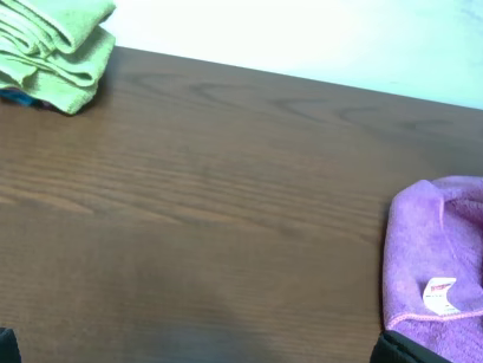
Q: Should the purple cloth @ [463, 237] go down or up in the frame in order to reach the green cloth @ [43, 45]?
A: up
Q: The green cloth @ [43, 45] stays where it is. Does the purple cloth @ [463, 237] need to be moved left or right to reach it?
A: left
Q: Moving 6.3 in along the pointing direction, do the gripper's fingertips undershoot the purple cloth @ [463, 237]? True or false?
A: True
